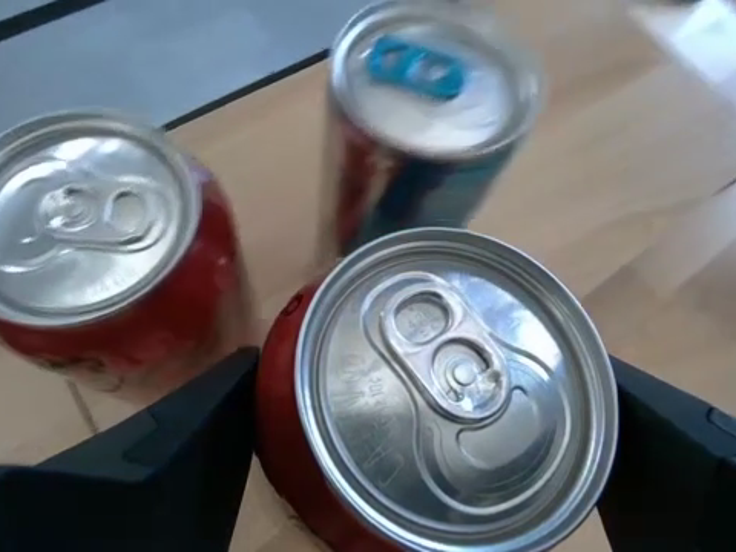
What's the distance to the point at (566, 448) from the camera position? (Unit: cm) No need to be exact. Maybe 8 cm.
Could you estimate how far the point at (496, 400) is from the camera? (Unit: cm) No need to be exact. 8 cm, roughly.
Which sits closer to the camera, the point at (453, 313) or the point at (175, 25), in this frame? That's the point at (453, 313).
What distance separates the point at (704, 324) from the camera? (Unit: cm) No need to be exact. 31 cm or so.
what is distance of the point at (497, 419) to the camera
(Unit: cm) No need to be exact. Depth: 8 cm.
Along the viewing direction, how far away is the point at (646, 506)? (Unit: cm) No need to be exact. About 7 cm from the camera.
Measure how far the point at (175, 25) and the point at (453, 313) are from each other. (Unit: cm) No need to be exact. 158 cm
